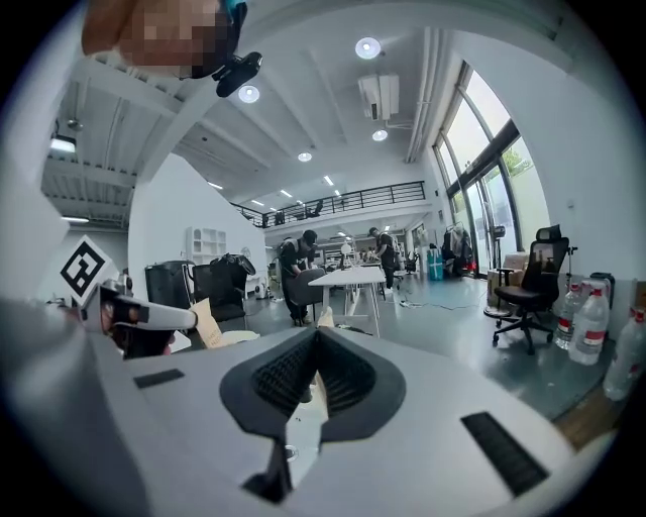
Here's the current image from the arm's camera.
Compute the norm of the vector from the point at (211, 165) to the point at (462, 278). Report lengths in metres. A rough figure will do. Return JSON. -> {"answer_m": 10.2}
Is the point at (387, 150) more in the foreground than the point at (182, 220)? Return JSON. -> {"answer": false}
distance from camera to the point at (370, 134)? Report lengths in metres. A rough figure will do. Return JSON. -> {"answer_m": 4.7}
